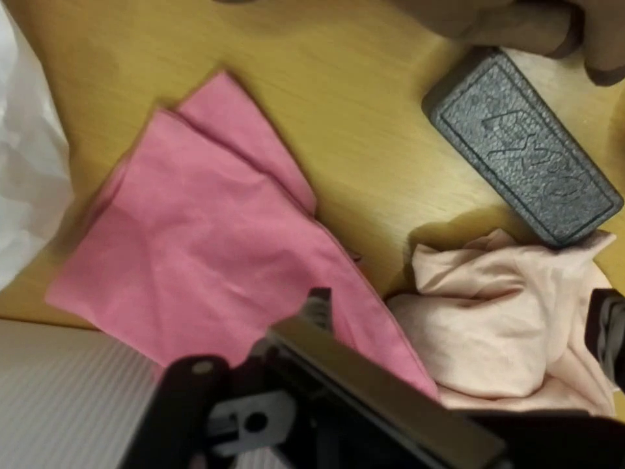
Prompt: From which side should air be blown at the dark grey rectangular block at pixel (489, 113) to move it away from the photo's middle, left or right?
Options: left | right
Response: left

Prompt: If this picture were projected onto a translucent screen, which side would the dark grey rectangular block at pixel (489, 113) be on for someone watching from behind it: left or right?
Options: left | right
Response: left

Prompt: Should a centred tool travel towards or away from the left side of the frame to grab the pink cloth at pixel (196, 264)?
Options: towards | away from
Response: towards

Prompt: If a grasp were aimed at the exact centre of this view, on which side of the gripper would the heaped peach-coloured cloth at pixel (491, 320) be, left or right?
Options: left | right
Response: right

